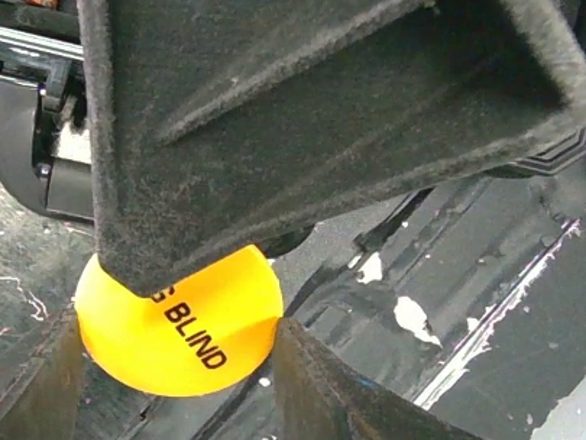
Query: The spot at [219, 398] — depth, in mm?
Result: about 291mm
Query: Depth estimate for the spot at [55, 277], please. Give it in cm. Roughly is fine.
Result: about 27cm
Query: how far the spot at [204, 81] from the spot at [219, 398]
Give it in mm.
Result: about 232mm
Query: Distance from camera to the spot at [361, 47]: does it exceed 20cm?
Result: no
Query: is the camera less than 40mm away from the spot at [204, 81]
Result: no
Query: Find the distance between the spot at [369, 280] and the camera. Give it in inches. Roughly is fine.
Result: about 12in
